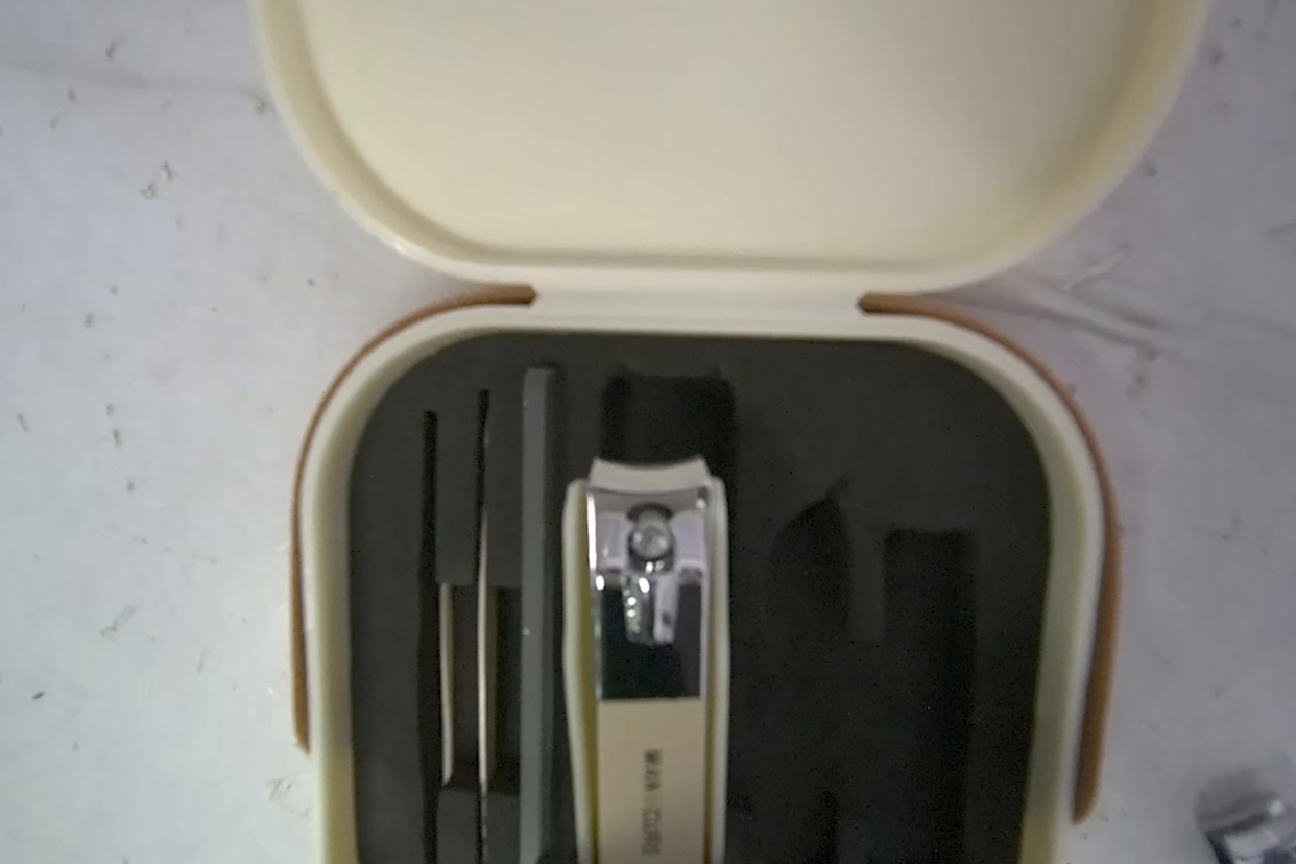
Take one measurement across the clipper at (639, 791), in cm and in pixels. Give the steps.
Physical size ≈ 1.8 cm
Edges: (573, 791), (723, 791)
Size in the image = 723 − 573 = 150 px
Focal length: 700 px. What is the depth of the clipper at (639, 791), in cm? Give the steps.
Depth = focal length × physical size / size in the image = 700 × 1.8 / 150 = 8.4 cm
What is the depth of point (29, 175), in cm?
11.3
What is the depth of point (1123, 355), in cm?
10.5
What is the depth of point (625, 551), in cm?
8.1
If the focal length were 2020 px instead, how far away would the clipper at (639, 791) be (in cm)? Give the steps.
Depth = focal length × physical size / size in the image = 2020 × 1.8 / 150 = 24.2 cm
